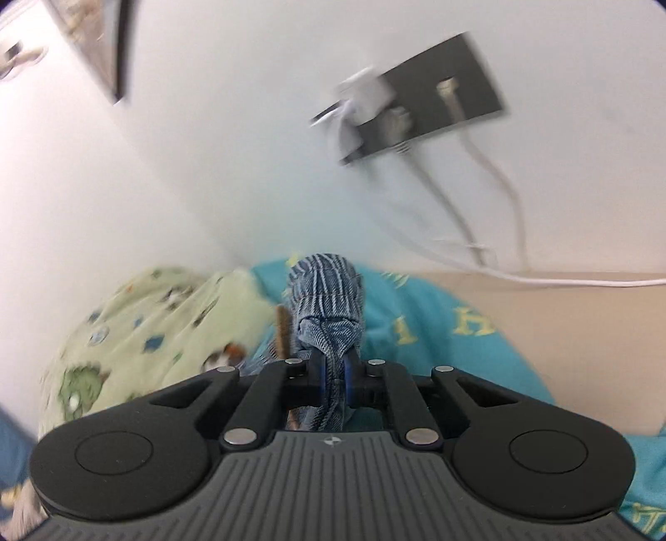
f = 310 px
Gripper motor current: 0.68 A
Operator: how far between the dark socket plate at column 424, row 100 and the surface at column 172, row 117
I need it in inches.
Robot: 24.9 in.
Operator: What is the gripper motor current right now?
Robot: The gripper motor current is 0.68 A.
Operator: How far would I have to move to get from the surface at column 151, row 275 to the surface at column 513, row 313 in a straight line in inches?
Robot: 42.0 in.
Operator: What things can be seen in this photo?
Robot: A black gripper, a bunched blue denim-like cloth, a pale green patterned cloth, a teal cloth with yellow letters, and a dark wall socket with white plugs and cables.
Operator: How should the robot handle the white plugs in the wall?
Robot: Leave them alone; don't pull the cords.
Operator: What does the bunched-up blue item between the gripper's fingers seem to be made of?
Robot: Denim-like fabric.
